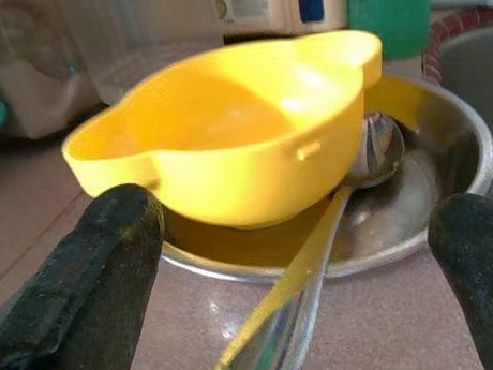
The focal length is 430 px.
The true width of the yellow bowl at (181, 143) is 11.3 cm.
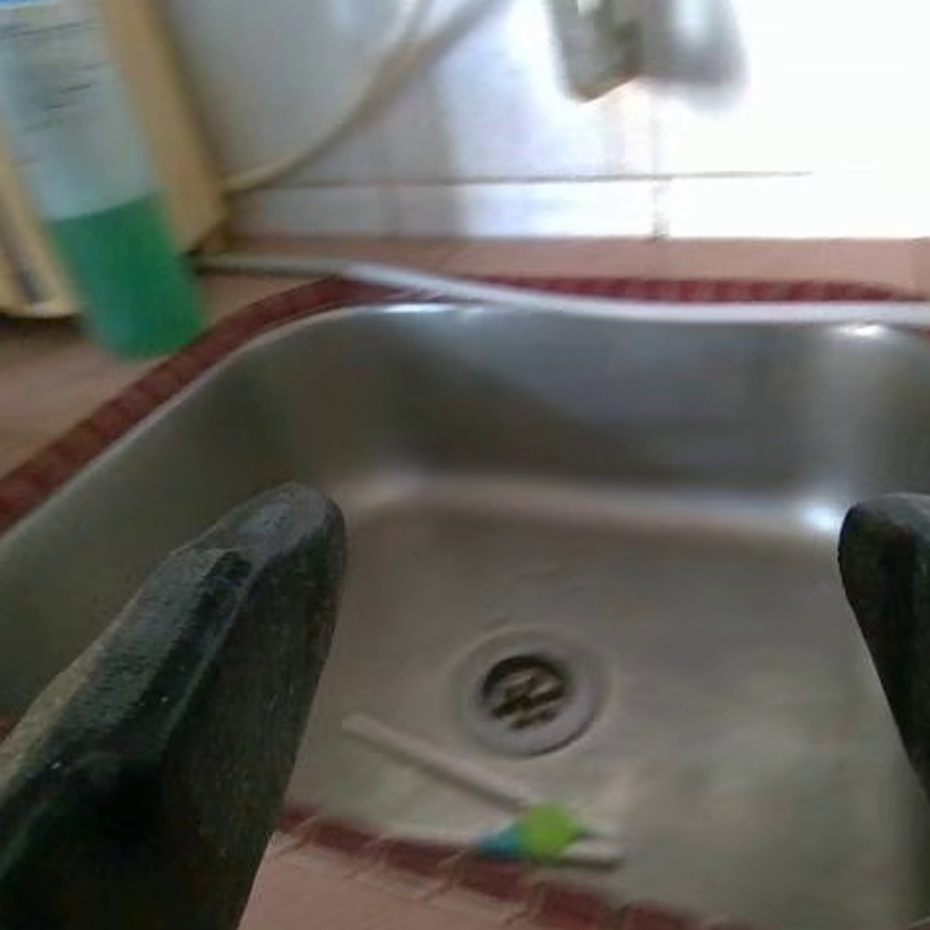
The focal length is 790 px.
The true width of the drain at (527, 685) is 7.2 cm.
